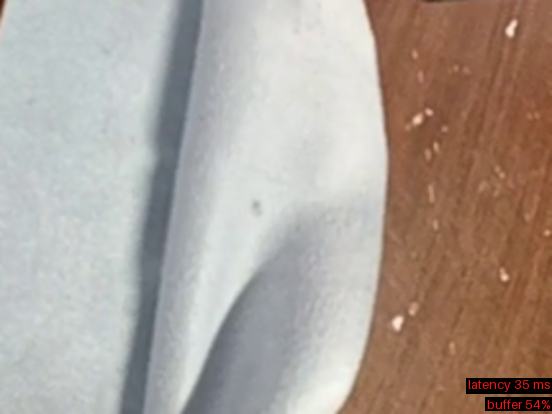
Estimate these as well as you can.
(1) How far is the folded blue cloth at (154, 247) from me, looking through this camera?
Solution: 4.4 inches
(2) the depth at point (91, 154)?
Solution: 4.2 inches
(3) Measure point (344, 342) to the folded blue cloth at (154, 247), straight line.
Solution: 1.4 inches
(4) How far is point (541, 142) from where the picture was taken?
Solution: 7.6 inches
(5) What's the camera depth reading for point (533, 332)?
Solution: 7.0 inches
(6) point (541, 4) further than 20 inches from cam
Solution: no
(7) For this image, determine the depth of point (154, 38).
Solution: 4.6 inches
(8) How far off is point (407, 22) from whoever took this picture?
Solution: 6.4 inches
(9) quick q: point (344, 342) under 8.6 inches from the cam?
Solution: yes
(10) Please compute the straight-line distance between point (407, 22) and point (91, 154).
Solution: 3.6 inches
